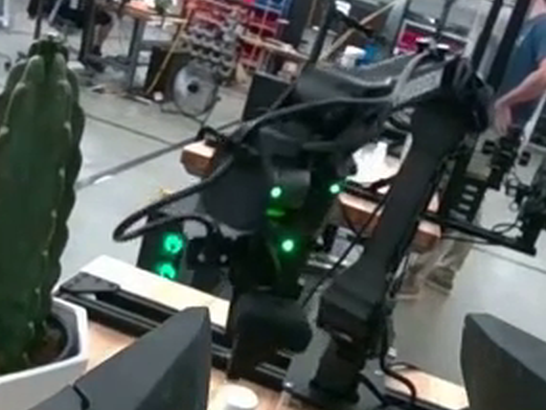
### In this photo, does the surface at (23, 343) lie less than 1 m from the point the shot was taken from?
yep

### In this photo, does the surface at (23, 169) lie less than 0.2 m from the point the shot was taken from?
nope

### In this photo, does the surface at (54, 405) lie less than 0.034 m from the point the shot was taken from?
nope

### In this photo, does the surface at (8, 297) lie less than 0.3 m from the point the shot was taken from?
nope

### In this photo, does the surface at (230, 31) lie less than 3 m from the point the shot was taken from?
nope

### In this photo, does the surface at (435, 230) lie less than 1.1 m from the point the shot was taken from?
nope

